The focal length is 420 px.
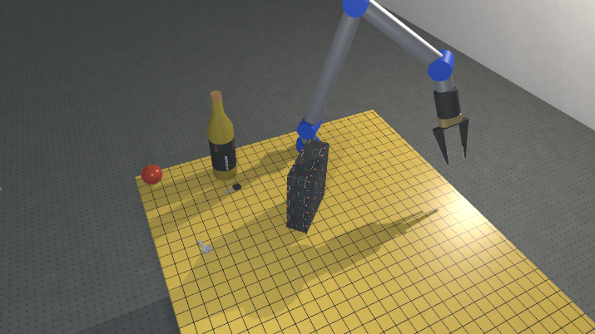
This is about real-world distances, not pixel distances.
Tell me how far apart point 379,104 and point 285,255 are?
192.9 centimetres

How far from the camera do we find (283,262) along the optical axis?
1124mm

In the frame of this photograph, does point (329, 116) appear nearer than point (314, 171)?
No

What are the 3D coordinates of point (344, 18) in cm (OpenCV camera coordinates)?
(12.1, -38.6, 108.9)

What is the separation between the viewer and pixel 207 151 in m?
2.459

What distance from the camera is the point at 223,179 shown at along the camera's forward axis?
1.332 meters

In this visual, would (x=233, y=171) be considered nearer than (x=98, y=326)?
Yes

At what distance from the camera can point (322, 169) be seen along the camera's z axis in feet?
3.829

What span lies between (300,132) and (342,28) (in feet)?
1.273

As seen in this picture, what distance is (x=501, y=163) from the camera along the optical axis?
244.8 cm

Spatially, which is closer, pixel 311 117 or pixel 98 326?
pixel 311 117

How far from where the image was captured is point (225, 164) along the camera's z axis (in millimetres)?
1292

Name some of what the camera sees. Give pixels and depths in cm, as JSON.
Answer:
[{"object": "box", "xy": [306, 184], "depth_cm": 106.3}, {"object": "bottle", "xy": [221, 140], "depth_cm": 122.6}]

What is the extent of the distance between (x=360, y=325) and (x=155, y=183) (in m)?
0.729

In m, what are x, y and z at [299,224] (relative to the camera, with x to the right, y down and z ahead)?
(0.005, 0.160, 1.180)

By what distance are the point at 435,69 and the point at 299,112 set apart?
167.5 centimetres

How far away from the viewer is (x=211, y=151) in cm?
126.9

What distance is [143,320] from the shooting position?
5.619ft
